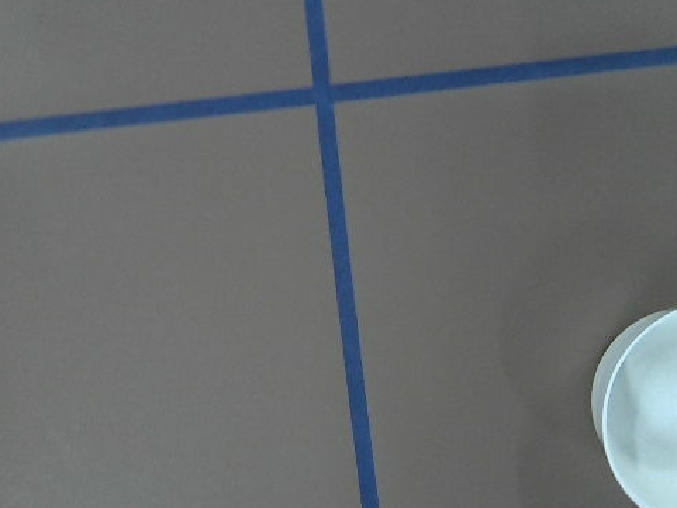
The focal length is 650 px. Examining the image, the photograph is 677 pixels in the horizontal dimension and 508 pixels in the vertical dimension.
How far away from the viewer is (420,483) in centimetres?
37.6

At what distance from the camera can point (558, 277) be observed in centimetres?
37.4

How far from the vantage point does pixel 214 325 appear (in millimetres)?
374

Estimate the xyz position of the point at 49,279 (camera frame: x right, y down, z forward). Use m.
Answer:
(-0.163, 0.014, 0.374)

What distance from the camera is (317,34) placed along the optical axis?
37.1 cm

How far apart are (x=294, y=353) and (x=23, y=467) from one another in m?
0.168

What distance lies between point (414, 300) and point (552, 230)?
89 millimetres

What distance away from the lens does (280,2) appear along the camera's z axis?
37.1 cm

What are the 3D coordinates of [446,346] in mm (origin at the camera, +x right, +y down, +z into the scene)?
(63, 54, 375)

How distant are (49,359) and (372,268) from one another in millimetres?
190

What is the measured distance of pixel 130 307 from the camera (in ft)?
1.228

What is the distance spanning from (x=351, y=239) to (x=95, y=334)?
155 millimetres

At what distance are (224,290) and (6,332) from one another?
12.6 centimetres

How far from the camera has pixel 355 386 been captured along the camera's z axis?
1.231ft

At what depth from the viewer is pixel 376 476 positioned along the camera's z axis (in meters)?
0.376

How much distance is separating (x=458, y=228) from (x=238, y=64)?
0.511ft

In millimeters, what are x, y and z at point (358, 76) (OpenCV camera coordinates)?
(11, -101, 372)

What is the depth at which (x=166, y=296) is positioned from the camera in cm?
37.4
